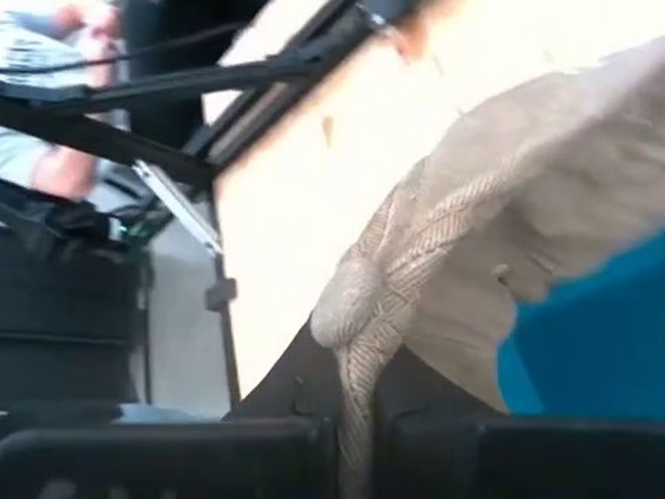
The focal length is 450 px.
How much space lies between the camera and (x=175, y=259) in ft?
7.68

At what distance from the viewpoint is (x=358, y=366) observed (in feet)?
0.24

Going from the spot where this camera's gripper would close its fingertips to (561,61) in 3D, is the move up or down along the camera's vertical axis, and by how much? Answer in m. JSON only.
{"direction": "up", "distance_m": 0.151}

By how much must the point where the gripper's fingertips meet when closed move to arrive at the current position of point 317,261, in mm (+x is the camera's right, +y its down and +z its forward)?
(-17, -7, 344)

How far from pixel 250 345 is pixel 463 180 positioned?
17.90 inches

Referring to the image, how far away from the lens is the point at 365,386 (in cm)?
7.6

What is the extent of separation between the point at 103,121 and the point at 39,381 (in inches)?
76.22

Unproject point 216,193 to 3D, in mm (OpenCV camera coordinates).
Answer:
(-160, -77, 609)

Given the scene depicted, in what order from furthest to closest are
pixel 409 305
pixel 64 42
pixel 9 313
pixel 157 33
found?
pixel 9 313 → pixel 64 42 → pixel 157 33 → pixel 409 305

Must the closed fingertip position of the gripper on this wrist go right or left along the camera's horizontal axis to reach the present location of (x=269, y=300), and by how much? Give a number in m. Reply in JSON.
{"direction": "left", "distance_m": 0.072}

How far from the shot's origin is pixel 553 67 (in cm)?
33.1

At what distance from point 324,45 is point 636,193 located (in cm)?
40.2

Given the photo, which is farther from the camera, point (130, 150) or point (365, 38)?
point (130, 150)

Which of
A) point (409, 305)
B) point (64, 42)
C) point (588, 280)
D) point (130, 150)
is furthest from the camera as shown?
point (64, 42)

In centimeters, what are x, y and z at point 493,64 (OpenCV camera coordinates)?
(12.6, -14.5, 36.3)

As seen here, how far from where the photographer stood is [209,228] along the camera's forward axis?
584mm

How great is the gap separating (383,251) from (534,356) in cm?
26.9

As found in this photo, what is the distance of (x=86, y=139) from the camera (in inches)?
19.23

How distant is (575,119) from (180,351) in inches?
88.93

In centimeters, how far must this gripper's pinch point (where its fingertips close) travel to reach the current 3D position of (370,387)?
3.6

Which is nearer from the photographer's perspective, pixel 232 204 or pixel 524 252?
pixel 524 252

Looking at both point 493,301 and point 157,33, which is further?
point 157,33

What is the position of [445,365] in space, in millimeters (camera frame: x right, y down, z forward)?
(27, 28, 112)

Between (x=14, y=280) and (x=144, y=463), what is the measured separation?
8.008 ft

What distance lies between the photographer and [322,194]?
0.47 m

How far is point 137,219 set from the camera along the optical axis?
2.405 ft

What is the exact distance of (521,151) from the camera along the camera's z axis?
8.1cm
